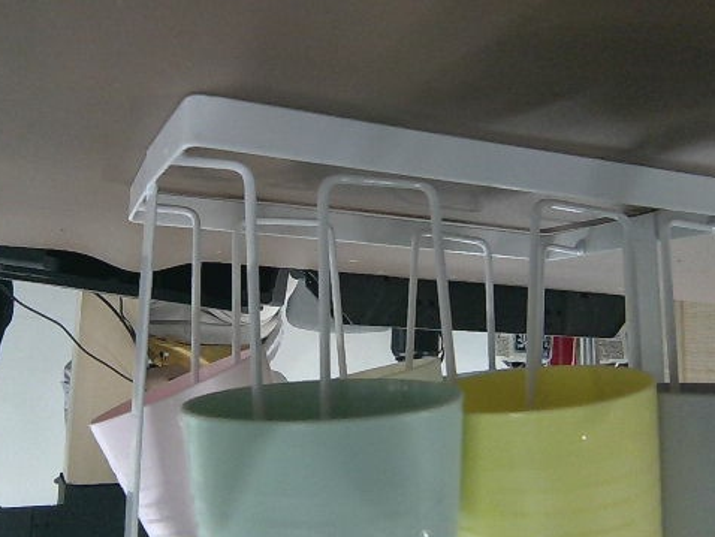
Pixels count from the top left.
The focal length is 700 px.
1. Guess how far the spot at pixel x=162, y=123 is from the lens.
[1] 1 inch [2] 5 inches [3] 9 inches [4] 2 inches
[3] 9 inches
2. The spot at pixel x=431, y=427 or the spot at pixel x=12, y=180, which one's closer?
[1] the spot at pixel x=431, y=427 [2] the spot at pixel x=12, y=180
[1] the spot at pixel x=431, y=427
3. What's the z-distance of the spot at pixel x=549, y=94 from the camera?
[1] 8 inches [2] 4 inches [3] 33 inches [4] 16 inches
[1] 8 inches
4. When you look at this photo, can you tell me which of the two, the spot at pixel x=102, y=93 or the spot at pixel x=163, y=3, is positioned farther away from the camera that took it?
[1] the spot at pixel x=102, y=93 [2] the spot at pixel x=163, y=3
[1] the spot at pixel x=102, y=93
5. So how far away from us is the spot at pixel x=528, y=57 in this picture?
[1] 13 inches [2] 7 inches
[2] 7 inches
